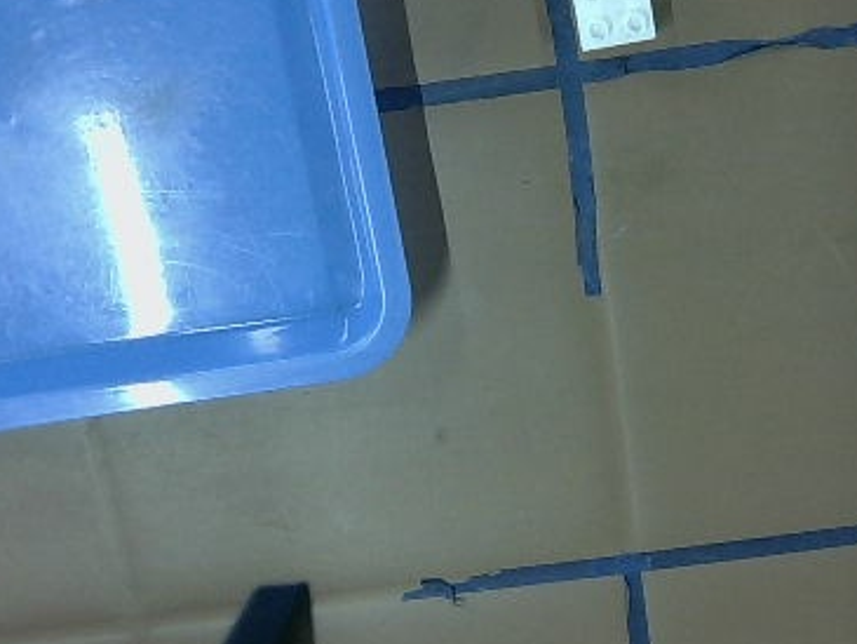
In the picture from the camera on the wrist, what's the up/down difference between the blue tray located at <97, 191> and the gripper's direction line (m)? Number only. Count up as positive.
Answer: +0.029
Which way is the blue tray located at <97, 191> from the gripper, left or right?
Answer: left
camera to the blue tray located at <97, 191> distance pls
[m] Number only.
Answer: 0.490
